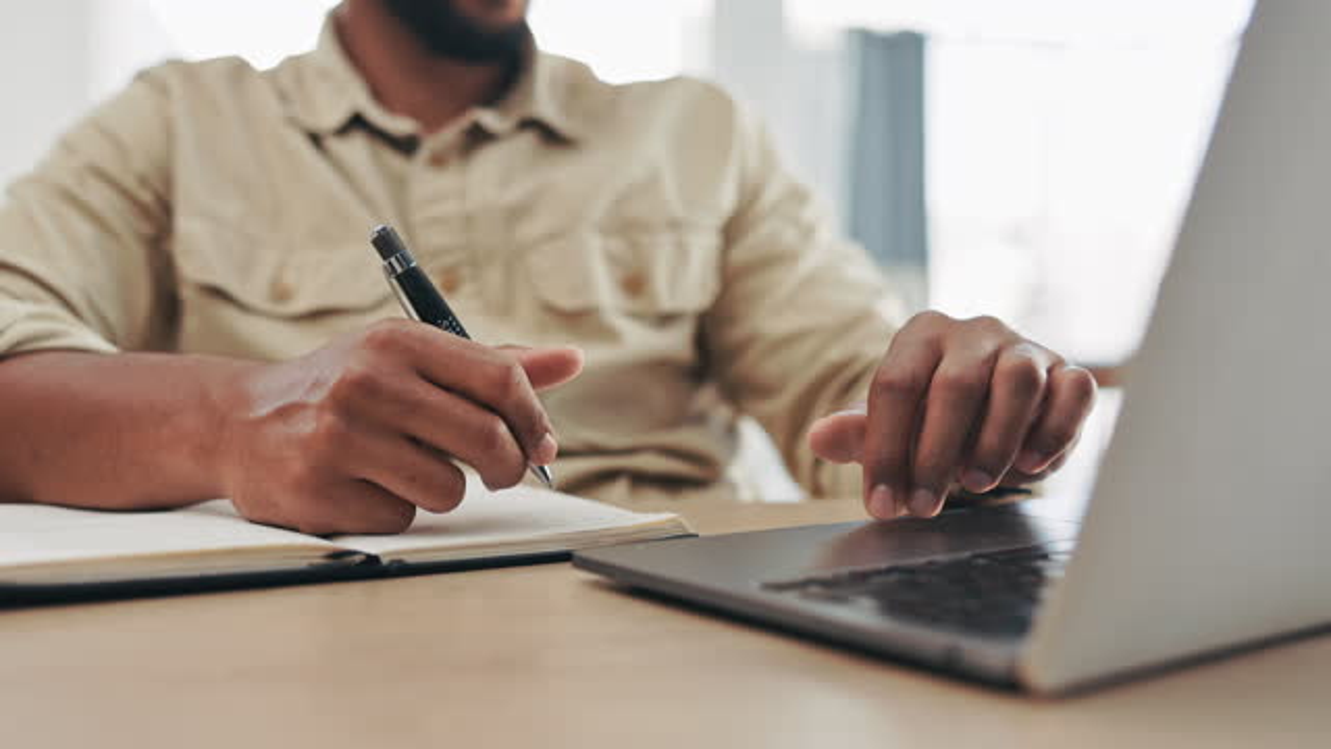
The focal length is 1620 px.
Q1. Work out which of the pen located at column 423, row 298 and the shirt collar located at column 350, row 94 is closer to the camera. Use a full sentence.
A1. Depth-wise, of the pen located at column 423, row 298 and the shirt collar located at column 350, row 94, the nearer is the pen.

